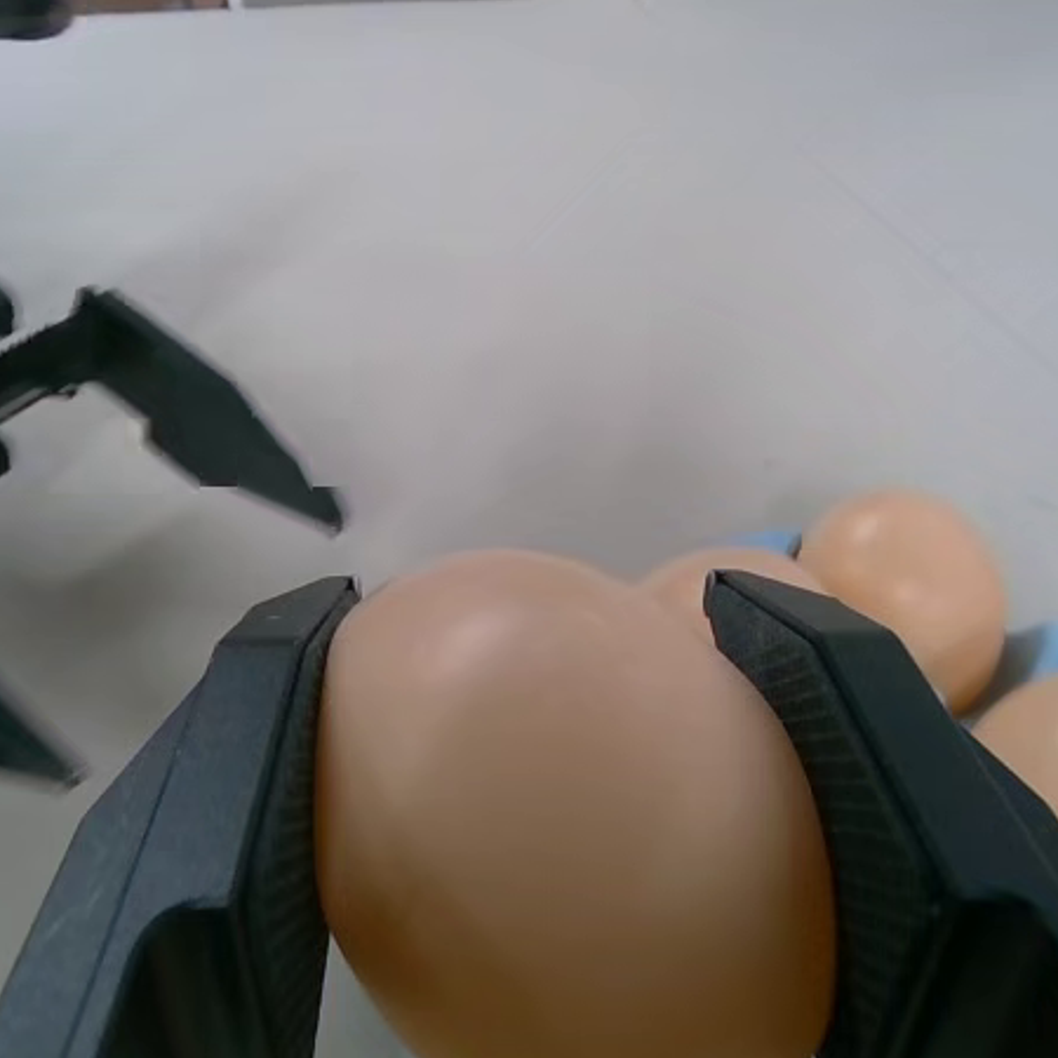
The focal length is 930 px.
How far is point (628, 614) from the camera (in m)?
0.080
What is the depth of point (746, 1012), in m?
0.064
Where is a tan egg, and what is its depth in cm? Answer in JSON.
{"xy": [577, 873], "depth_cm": 6.5}
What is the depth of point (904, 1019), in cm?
6.1
